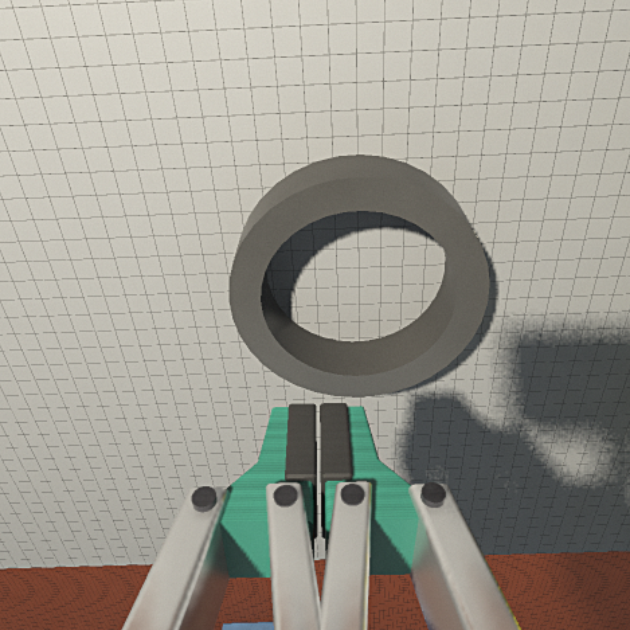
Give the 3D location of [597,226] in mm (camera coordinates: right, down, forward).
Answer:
(115, -36, 214)

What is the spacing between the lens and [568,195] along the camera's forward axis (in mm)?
206

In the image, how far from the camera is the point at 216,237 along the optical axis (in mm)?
219

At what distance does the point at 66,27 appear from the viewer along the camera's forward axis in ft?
0.58

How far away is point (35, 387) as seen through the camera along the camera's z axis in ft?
0.88

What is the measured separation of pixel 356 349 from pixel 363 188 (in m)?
0.09

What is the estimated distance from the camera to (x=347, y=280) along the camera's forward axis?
0.23 m

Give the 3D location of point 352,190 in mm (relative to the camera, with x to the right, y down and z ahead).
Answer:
(13, -43, 181)

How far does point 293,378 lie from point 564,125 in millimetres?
144

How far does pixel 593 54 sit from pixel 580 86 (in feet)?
0.04

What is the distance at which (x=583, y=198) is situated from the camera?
0.679 ft

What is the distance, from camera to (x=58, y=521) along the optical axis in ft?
1.08

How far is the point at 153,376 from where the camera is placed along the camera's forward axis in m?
0.26

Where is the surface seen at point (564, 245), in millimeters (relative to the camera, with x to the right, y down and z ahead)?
(104, -29, 219)

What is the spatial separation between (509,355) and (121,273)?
0.18 meters

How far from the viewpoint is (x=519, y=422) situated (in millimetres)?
277
